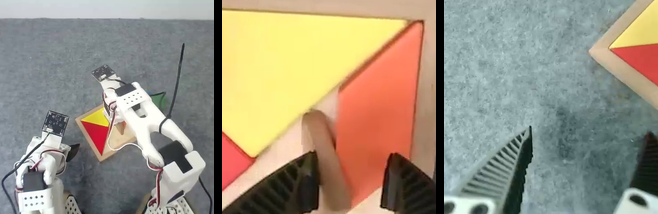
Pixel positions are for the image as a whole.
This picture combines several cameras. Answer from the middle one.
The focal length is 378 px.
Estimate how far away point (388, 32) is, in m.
0.120
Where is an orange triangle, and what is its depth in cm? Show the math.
Location: (390, 105)
Opposite edges: (337, 110), (412, 117)
Apparent size = √((412 − 337)² + (117 − 110)²) = 75 px
Actual size ≈ 2.6 cm
Depth = focal length × actual size ÷ apparent size = 378 × 2.6 ÷ 75 = 13.1 cm
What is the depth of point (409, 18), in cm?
11.9
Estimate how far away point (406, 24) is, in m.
0.120
